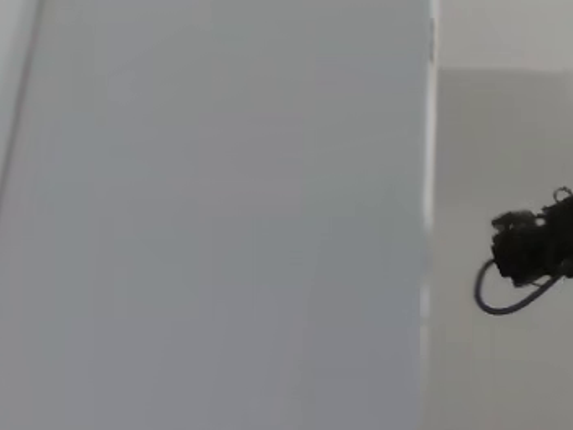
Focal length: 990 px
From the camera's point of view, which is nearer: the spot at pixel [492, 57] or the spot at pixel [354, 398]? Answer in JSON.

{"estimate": "spot at pixel [354, 398]"}

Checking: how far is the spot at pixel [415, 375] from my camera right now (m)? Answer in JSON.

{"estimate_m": 0.78}

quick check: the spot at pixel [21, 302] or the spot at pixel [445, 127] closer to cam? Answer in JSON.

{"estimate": "spot at pixel [21, 302]"}

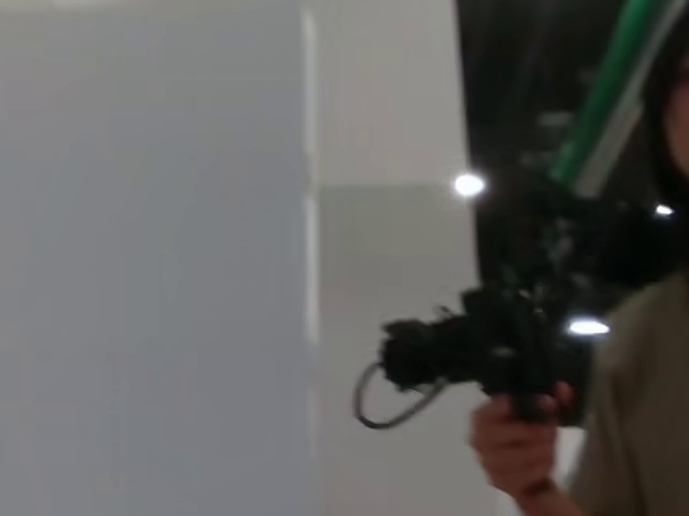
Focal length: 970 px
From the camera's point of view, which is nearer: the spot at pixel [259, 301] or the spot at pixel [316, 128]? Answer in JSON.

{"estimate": "spot at pixel [259, 301]"}

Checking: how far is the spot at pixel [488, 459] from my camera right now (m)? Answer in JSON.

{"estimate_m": 0.88}

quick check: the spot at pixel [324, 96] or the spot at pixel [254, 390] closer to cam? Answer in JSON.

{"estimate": "spot at pixel [254, 390]"}

